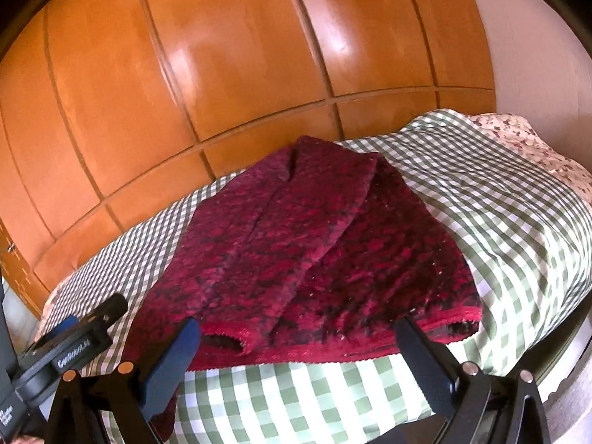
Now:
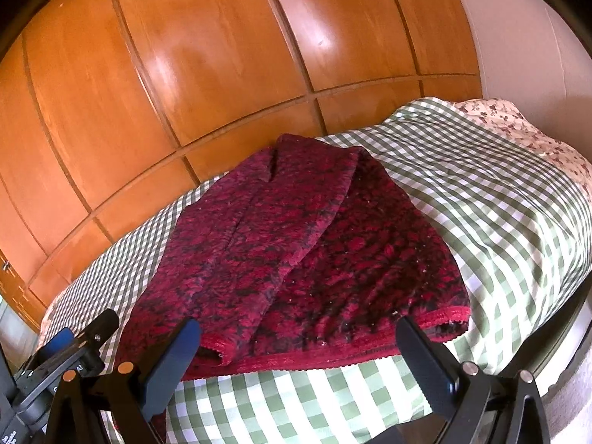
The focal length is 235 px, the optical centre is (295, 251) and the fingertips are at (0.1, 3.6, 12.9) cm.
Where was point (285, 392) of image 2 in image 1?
[300, 385]
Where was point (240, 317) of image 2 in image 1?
[264, 307]
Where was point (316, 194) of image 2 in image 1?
[337, 195]
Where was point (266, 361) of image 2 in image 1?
[286, 352]
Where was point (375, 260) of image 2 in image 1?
[393, 261]
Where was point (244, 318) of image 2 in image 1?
[268, 308]
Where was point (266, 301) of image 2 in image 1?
[289, 294]
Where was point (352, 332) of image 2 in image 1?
[371, 327]
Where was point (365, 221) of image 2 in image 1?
[383, 224]
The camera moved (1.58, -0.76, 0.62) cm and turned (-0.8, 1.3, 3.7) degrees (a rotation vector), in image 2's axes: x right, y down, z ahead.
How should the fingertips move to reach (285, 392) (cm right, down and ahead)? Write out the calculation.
Same point in image 1: (300, 385)
Lens distortion: too large to triangulate
Estimated depth ≈ 16.8 cm
Right of the camera ≈ -0.8 cm
Down from the camera ≈ 11.6 cm
From the fingertips = (right, down, depth) − fingertips = (-0.8, 11.6, 16.8) − (0.1, 3.6, 12.9) = (-0.9, 8.0, 3.9) cm
Between the fingers? no
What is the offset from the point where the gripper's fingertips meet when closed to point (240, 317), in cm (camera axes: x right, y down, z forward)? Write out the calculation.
Same point in image 1: (264, 307)
Lens distortion: too large to triangulate
Estimated depth ≈ 16.5 cm
Right of the camera ≈ -4.0 cm
Down from the camera ≈ 4.8 cm
From the fingertips = (right, down, depth) − fingertips = (-4.0, 4.8, 16.5) − (0.1, 3.6, 12.9) = (-4.1, 1.2, 3.6) cm
Between the fingers? no
